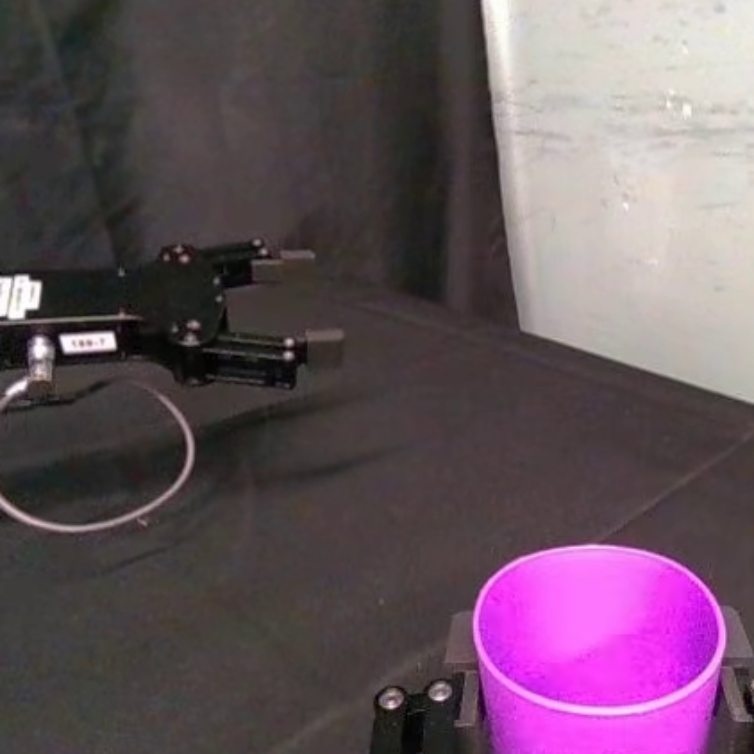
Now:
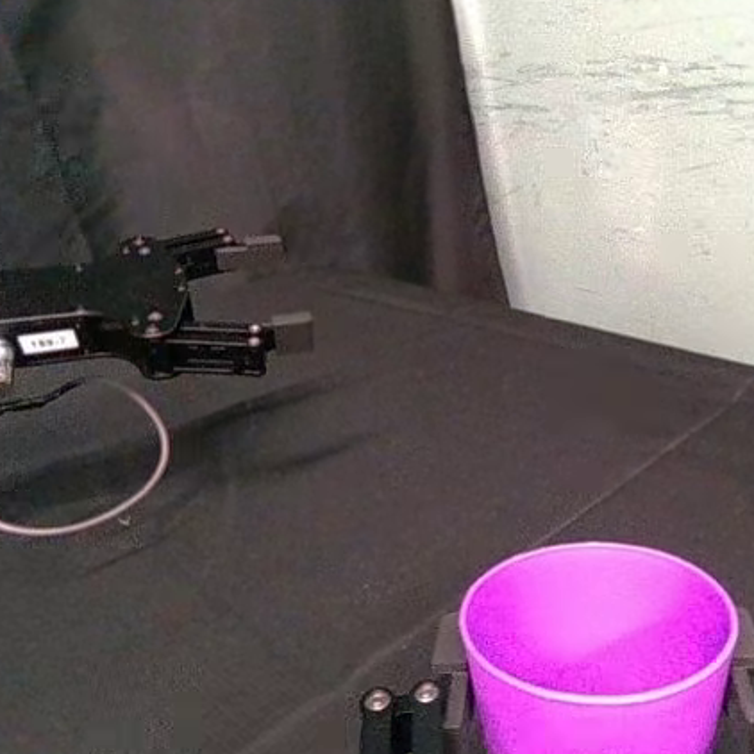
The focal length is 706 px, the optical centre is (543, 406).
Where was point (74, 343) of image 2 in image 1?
[112, 346]
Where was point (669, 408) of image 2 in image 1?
[680, 443]
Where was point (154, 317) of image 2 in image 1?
[192, 325]
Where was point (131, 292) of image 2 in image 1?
[170, 298]
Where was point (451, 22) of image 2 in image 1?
[481, 48]
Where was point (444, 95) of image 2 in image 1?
[469, 118]
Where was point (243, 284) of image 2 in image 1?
[260, 290]
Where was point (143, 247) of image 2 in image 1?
[183, 255]
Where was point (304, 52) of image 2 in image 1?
[338, 68]
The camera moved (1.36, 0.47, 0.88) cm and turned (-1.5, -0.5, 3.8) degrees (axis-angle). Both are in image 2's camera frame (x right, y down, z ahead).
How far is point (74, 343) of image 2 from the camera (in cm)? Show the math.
Match in image 1: (112, 346)
Lens distortion: small
Without the rotation = (112, 346) rotated by (1.5, 0.5, -3.8) degrees = (116, 356)
Parallax in x = 116 - 74 = 42 px
Pixels from centre = 116 - 543 = -427 px
Depth = (focal length * move right - pixels from centre * move ahead) / parallax = (706 * 1.36 - (-427) * 0.88) / 42 = (960.16 - (-375.76)) / 42 = 1335.92 / 42 = 31.8 cm
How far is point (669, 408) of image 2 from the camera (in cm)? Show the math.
Match in image 1: (680, 443)
Lens distortion: small
Without the rotation = (680, 443) rotated by (1.5, 0.5, -3.8) degrees = (688, 415)
Parallax in x = 688 - 669 = 19 px
Pixels from centre = 688 - 543 = 145 px
Depth = (focal length * move right - pixels from centre * move ahead) / parallax = (706 * 1.36 - 145 * 0.88) / 19 = (960.16 - 127.6) / 19 = 832.56 / 19 = 43.8 cm
